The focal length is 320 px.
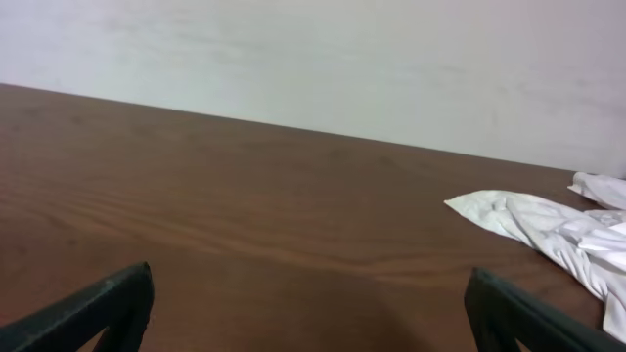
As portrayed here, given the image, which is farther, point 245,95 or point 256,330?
point 245,95

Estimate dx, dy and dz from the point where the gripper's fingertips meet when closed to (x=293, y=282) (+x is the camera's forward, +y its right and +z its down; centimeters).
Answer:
(21.1, -1.5, 6.9)

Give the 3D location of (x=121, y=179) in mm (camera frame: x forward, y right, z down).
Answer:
(412, -246, 6)

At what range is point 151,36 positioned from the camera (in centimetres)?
56.6

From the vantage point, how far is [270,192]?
0.429m

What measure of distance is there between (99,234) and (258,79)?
371 millimetres

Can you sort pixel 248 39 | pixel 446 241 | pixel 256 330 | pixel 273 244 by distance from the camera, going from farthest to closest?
pixel 248 39 > pixel 446 241 > pixel 273 244 > pixel 256 330

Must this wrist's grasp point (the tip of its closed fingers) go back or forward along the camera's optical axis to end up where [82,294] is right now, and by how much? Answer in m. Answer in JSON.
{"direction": "back", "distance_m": 0.025}

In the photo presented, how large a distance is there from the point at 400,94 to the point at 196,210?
40.3 cm

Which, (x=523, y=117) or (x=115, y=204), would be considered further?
(x=523, y=117)

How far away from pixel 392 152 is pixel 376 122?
66 millimetres

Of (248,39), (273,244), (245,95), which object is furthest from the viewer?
(245,95)

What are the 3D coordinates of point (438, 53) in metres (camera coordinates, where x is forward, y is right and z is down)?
(0.531, 0.216, -0.204)

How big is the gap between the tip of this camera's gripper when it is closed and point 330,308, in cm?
20.9

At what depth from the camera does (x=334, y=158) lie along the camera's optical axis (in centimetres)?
53.1

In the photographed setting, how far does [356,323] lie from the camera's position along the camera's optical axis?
0.275 metres

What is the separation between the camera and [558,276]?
355 millimetres

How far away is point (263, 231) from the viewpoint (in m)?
0.362

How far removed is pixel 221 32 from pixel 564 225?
0.598 metres

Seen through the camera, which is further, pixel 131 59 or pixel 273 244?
pixel 131 59

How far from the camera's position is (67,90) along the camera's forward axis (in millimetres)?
635

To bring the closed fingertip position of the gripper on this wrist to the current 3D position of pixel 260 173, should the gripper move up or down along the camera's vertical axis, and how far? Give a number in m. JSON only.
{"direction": "up", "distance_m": 0.036}

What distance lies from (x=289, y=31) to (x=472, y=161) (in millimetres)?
408

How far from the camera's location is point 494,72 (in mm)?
538

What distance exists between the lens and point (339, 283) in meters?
0.311

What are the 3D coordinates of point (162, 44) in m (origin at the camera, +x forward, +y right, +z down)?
(0.570, -0.267, -0.236)

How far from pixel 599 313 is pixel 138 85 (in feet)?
2.490
